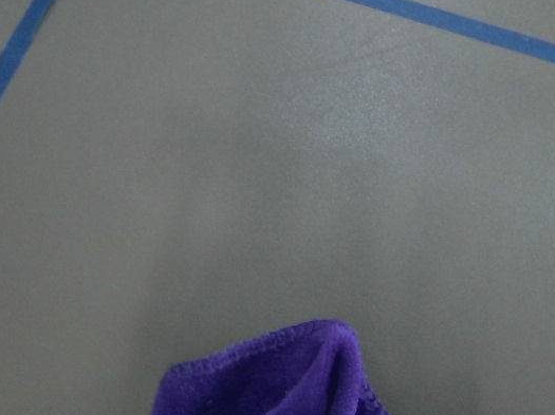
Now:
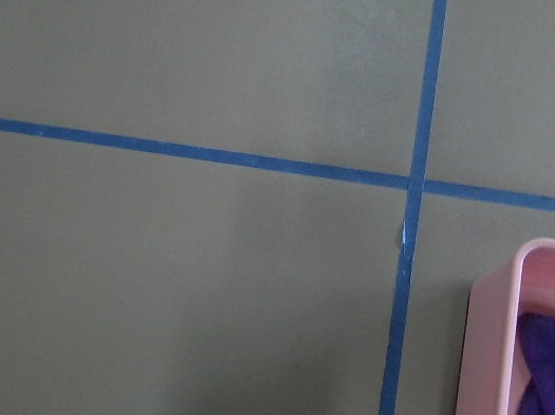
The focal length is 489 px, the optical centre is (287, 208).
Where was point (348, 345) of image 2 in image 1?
out of view
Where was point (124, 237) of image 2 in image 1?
[470, 175]
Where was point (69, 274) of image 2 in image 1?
[374, 224]
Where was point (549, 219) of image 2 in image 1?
out of view
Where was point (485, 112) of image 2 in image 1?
out of view
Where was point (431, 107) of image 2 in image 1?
out of view
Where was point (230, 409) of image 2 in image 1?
out of view
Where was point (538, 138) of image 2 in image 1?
out of view
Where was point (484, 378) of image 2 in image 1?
out of view
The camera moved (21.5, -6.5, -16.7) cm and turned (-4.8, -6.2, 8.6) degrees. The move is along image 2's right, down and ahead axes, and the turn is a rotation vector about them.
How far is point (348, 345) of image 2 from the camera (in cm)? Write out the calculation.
Match in image 1: out of view, so can't triangulate
Depth ~ 33.3 cm
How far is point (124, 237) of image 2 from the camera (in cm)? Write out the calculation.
Match in image 1: (470, 175)
Lens distortion: small
Without the rotation = (470, 175) rotated by (4.8, 6.2, -8.6) degrees = (525, 98)
Parallax in x = 525 - 124 = 401 px
Pixels from centre = 525 - 287 = 238 px
Depth = (focal length * move right - pixels from centre * move ahead) / parallax = (489 * 21.5 - 238 * (-16.7)) / 401 = (10513.5 - (-3974.6)) / 401 = 14488.1 / 401 = 36.1 cm
